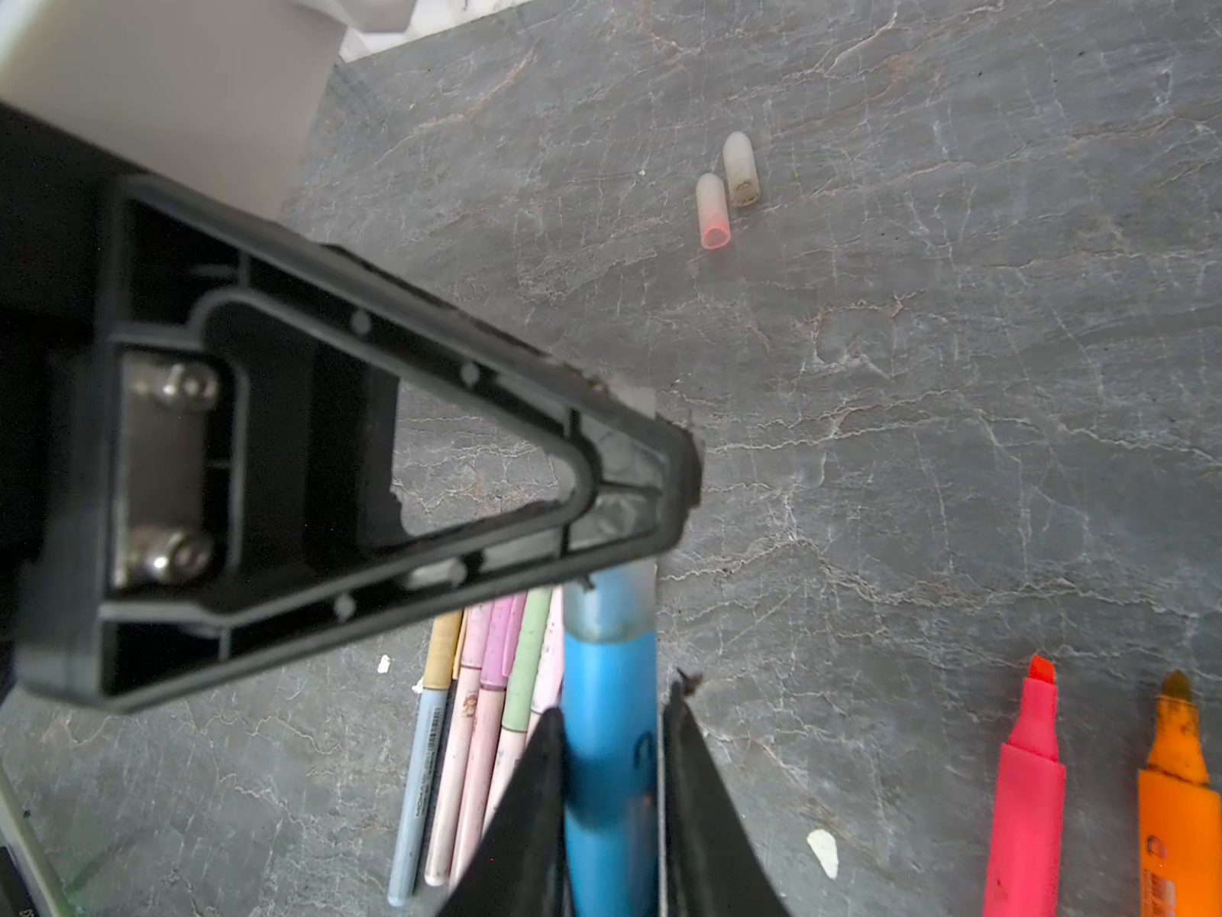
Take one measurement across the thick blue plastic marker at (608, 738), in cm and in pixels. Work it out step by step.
Real span ~ 1.4 cm
Edge pixels: (565, 739), (657, 738)
Span in the image = sqrt((657 - 565)**2 + (739 - 738)**2) = 92 px
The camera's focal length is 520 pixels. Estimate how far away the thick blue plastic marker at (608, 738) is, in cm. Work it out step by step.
Depth = focal length * real span / span in the image = 520 * 1.4 / 92 = 7.9 cm
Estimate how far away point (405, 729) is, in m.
0.257
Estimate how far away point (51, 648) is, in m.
0.068
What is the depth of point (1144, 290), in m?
0.185
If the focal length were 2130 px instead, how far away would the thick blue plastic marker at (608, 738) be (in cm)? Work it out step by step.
Depth = focal length * real span / span in the image = 2130 * 1.4 / 92 = 32.4 cm
